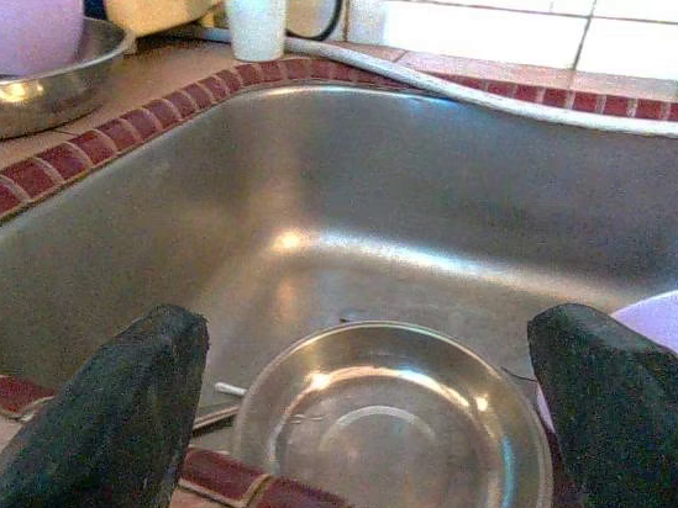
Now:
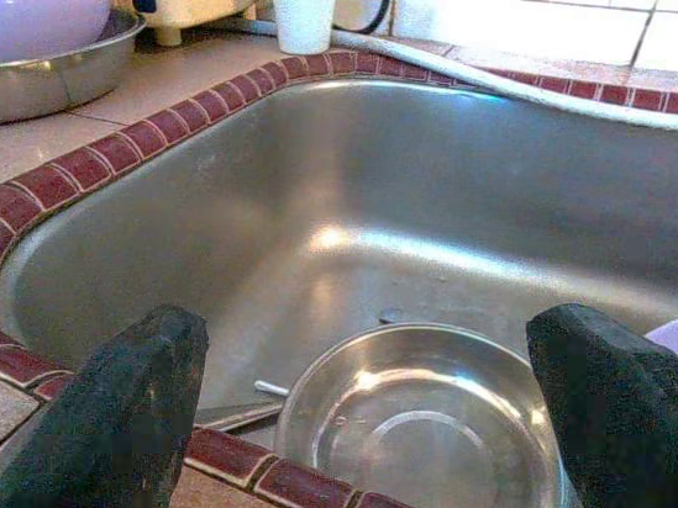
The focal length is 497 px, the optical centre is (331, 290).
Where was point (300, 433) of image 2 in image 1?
[257, 432]
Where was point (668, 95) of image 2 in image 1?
[605, 97]
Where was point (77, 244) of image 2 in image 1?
[24, 252]
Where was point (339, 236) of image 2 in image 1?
[300, 237]
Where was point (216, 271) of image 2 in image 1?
[174, 276]
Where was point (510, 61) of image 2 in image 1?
[457, 65]
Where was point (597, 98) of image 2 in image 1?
[538, 101]
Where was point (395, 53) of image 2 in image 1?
[348, 59]
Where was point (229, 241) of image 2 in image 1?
[186, 245]
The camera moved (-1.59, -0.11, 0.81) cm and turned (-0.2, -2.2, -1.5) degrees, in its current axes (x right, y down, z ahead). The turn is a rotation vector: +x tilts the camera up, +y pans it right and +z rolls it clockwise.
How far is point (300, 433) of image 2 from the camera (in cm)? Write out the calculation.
In image 1: (257, 432)
Lens distortion: small
Without the rotation = (257, 432) rotated by (0.2, 2.2, 1.5) degrees = (273, 428)
Disparity in x = 273 - 300 = -27 px
Pixels from centre = 273 - 331 = -58 px
Depth = (focal length * move right - pixels from centre * move ahead) / disparity = (497 * (-1.59) - (-58) * 0.81) / (-27) = (-790.23 - (-46.98)) / (-27) = -743.25 / (-27) = 27.5 cm
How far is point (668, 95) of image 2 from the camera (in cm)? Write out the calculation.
In image 1: (605, 97)
Lens distortion: small
Without the rotation = (605, 97) rotated by (0.2, 2.2, 1.5) degrees = (636, 98)
Disparity in x = 636 - 668 = -32 px
Pixels from centre = 636 - 331 = 305 px
Depth = (focal length * move right - pixels from centre * move ahead) / disparity = (497 * (-1.59) - 305 * 0.81) / (-32) = (-790.23 - 247.05) / (-32) = -1037.28 / (-32) = 32.4 cm
